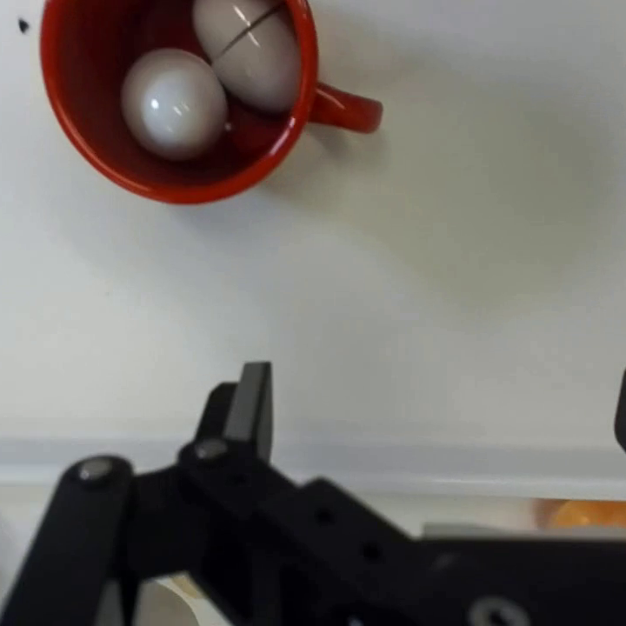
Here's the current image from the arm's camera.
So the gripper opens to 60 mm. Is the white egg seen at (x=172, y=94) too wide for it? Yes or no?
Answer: No
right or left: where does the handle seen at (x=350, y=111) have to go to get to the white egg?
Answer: Left
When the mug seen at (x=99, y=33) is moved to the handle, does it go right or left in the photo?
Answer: Right
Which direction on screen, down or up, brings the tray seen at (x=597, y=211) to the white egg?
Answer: Up
